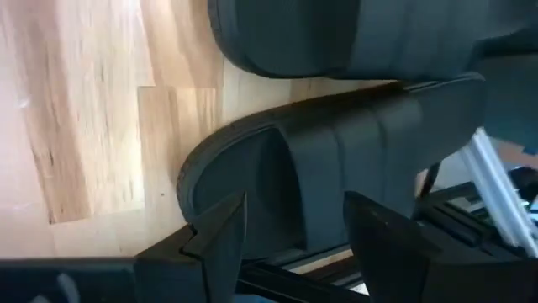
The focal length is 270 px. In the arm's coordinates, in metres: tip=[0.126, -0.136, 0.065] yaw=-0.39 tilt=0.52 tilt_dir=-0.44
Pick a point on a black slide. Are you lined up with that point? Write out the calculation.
Black slide: pixel (318, 147)
Going straight down, the gripper lands at: (247, 163)
Offset right in the image ≈ 0.028 m
Offset up in the image ≈ 0.011 m
Image right, in the arm's axes = (cos(yaw), sin(yaw)) = (cos(-0.39), sin(-0.39)) = (0.925, -0.380)
Image up, in the arm's axes = (-sin(yaw), cos(yaw)) = (0.380, 0.925)
Move = offset right × image right + offset up × image up = 0.028 × (0.925, -0.380) + 0.011 × (0.380, 0.925) = (0.030, 0.000) m
Target = tip + move = (0.126, -0.136) + (0.030, 0.000) = (0.156, -0.136) m
Distance to move = √(0.030² + 0.000²) = 0.030 m
Lined up (within 0.02 m)? 0.030 ≥ 0.02, so no
